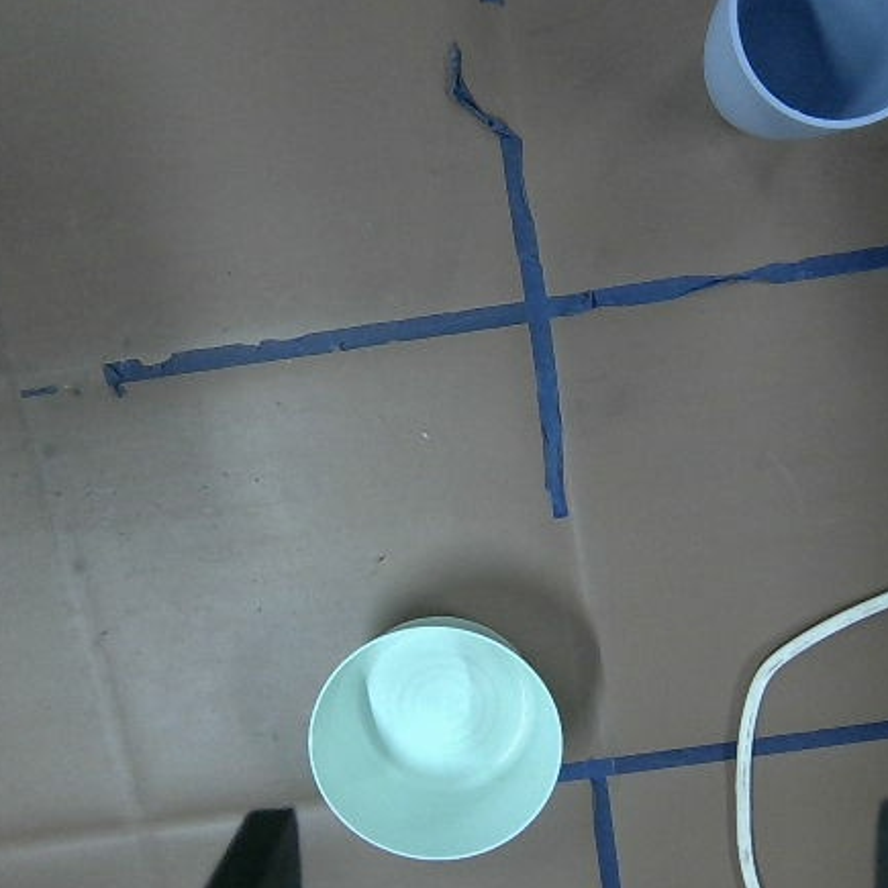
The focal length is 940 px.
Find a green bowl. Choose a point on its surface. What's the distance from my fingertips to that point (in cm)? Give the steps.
Where the fingertips would meet: at (584, 832), depth: about 16.0 cm
Green bowl: at (437, 740), depth: about 48.6 cm
Forward = object depth - fingertip depth = 48.6 - 16.0 = 32.6 cm
Right of the fingertips: about -5.3 cm
Down from the fingertips: about 7.5 cm
Straight-line distance = sqrt(forward^2 + right^2 + down^2) = sqrt(32.6^2 + (-5.3)^2 + 7.5^2) = 33.9 cm
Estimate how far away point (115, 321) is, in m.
0.443
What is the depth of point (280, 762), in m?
0.493
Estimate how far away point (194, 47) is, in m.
0.416
